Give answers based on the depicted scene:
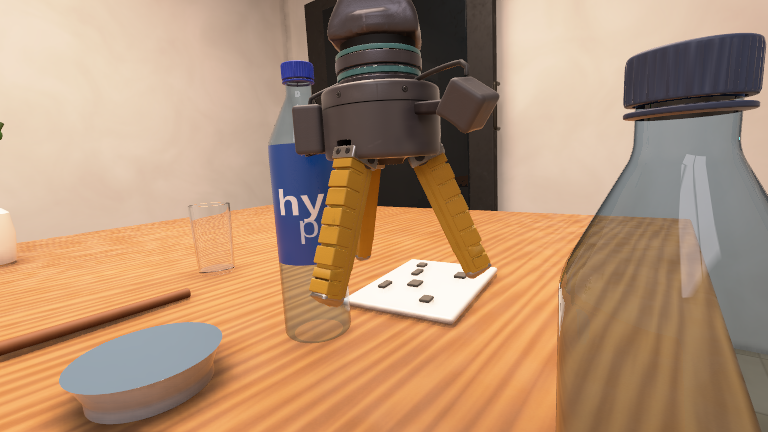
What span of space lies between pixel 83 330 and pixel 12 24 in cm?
224.6

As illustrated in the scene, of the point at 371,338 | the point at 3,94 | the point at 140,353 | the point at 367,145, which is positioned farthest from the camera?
the point at 3,94

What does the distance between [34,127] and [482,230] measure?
7.562 feet

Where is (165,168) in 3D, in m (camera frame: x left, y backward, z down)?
(1.423, -2.386, -0.309)

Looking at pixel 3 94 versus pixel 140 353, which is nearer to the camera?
pixel 140 353

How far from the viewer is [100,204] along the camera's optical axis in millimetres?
2119

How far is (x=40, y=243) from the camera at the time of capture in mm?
1119

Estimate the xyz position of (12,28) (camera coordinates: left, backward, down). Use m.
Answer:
(1.828, -1.803, -0.922)

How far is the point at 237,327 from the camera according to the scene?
453mm

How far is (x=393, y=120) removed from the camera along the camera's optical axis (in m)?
0.24

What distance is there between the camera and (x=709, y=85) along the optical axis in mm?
91

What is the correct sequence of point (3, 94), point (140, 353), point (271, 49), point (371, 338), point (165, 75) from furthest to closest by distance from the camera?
point (271, 49)
point (165, 75)
point (3, 94)
point (371, 338)
point (140, 353)

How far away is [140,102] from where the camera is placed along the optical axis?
2255 millimetres

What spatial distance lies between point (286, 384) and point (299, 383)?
0.038 feet

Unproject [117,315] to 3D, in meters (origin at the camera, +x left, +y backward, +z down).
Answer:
(0.354, -0.487, 0.132)

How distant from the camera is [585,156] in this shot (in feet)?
6.17

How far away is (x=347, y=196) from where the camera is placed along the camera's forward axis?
24.0 centimetres

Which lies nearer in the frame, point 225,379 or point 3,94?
point 225,379

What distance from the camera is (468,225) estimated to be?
274 millimetres

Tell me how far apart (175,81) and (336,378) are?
2670 mm

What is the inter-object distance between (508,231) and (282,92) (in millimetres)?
2674

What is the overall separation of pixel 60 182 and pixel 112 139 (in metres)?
0.35

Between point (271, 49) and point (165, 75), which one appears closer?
point (165, 75)
